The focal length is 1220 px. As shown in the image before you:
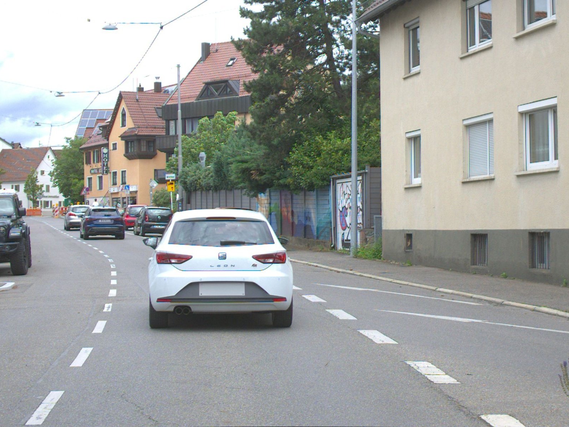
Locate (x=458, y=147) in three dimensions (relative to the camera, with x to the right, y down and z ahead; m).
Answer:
(4.11, -1.55, 28.80)

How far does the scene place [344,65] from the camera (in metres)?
40.7

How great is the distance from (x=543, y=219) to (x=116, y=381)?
15490mm

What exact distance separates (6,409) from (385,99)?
3256 centimetres

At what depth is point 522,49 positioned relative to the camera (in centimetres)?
2525

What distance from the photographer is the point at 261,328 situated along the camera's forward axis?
49.2 ft

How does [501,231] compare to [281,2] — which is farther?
[281,2]

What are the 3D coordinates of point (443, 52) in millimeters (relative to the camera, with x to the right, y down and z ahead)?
(3885, -3905, 29799)

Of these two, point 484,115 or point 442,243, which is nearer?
point 484,115

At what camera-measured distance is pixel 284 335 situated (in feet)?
46.4

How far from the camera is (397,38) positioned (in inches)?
1306

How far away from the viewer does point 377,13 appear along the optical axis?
130ft

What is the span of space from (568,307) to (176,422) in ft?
38.5

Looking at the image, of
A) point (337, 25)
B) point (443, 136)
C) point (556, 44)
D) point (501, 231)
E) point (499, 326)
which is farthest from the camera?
point (337, 25)

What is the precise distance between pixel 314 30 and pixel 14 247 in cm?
1565

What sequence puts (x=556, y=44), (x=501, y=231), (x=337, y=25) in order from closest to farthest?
(x=556, y=44) < (x=501, y=231) < (x=337, y=25)

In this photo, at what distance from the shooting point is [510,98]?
85.0ft

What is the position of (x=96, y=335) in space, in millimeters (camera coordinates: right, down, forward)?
(-2197, 1412, 14247)

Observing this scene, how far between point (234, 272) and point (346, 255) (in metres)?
22.9

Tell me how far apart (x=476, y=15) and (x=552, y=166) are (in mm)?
5220

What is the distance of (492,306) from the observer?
20160 mm

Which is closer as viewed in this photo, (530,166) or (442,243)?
(530,166)

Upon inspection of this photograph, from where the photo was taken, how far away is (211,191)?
64.5 meters
